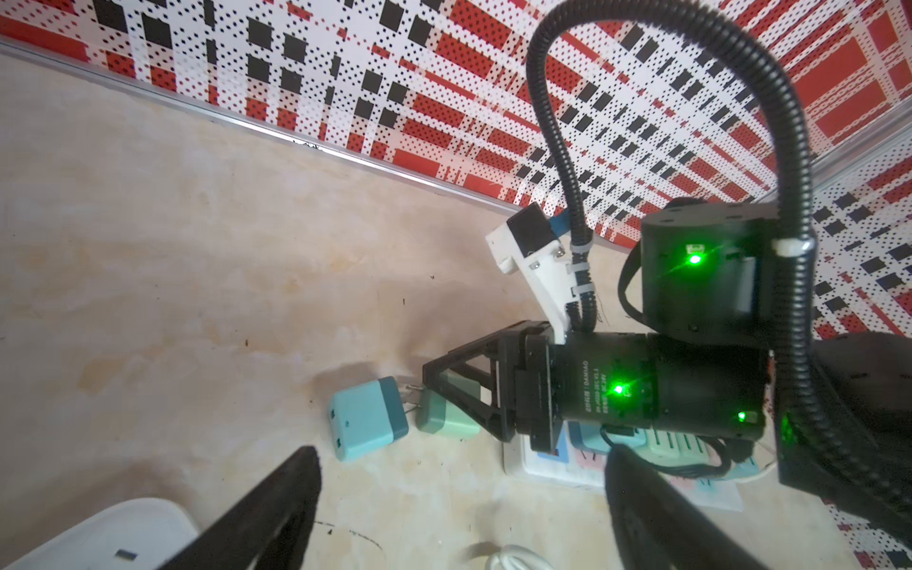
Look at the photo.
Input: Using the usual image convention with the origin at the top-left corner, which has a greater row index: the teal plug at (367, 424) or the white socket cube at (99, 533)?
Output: the white socket cube
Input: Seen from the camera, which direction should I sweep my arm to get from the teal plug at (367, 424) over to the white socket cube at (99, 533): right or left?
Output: left
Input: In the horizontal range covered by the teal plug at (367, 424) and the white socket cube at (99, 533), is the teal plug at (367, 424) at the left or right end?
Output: right
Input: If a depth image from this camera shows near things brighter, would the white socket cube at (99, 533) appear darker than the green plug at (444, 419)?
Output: no
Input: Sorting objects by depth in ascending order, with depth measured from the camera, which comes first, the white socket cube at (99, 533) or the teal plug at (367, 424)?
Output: the white socket cube
